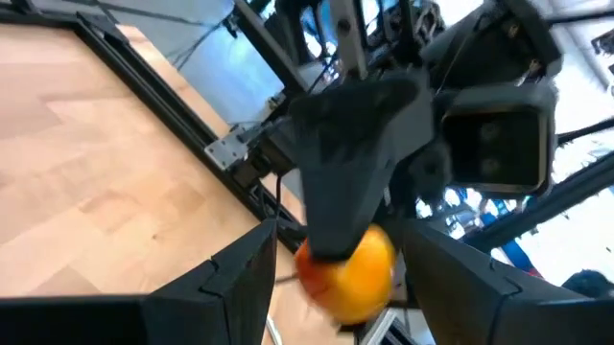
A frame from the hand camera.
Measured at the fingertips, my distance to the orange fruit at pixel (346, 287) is 2.6 cm.
